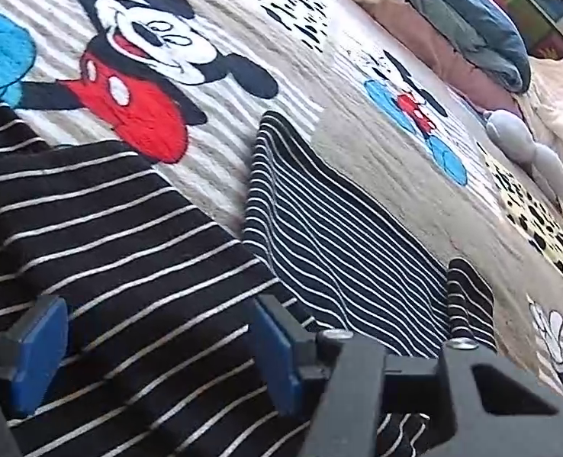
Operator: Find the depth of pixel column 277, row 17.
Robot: 0.669 m
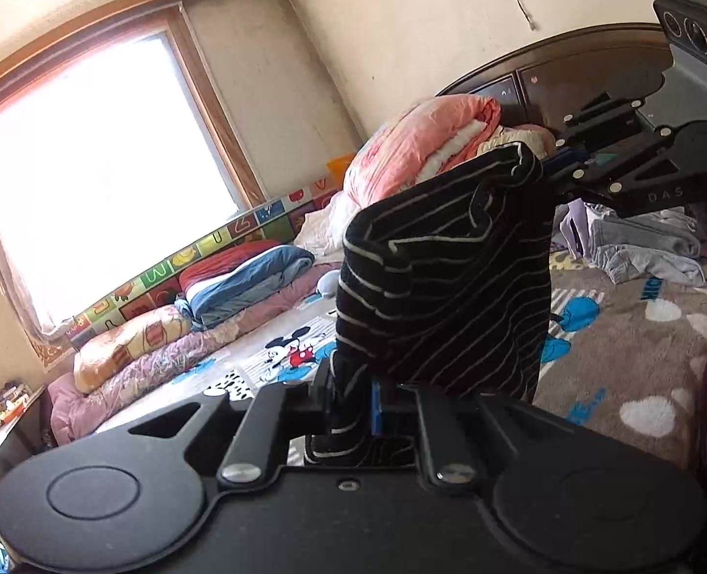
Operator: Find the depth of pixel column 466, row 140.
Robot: 1.080 m
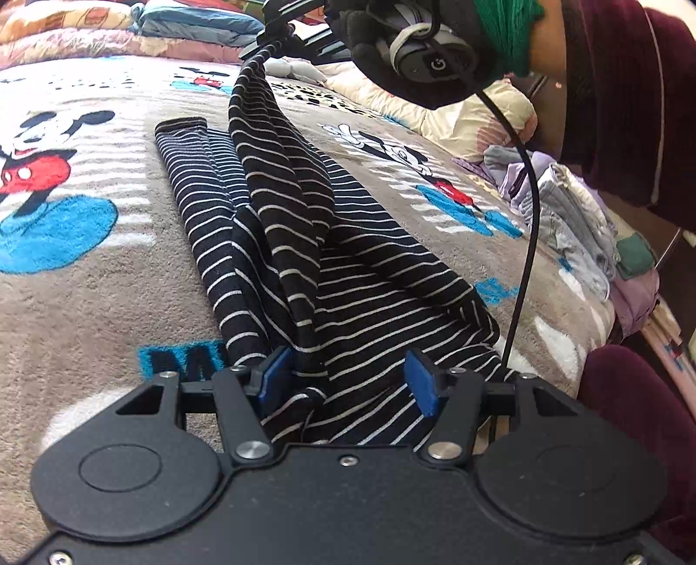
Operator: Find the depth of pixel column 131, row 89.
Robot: 0.411 m
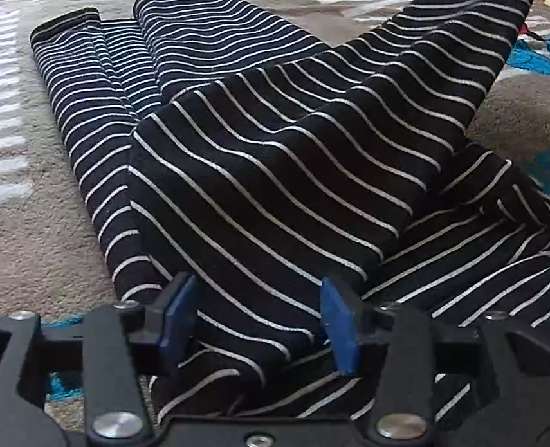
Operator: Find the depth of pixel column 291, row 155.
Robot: 0.188 m
